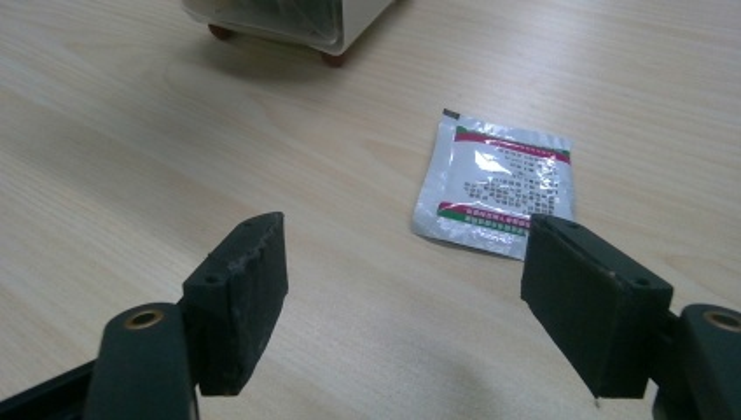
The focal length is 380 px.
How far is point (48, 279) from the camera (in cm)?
15.3
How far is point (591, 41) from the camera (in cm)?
26.9
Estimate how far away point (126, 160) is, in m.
0.195
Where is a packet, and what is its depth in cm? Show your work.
Position in the image: (497, 179)
Edge pixels: (429, 171), (572, 205)
Size in pixels = sqrt((572 - 429)**2 + (205 - 171)**2) = 147 px
True size ~ 6.5 cm
Distance from the camera = focal length * true size / size in pixels = 380 * 6.5 / 147 = 16.8 cm
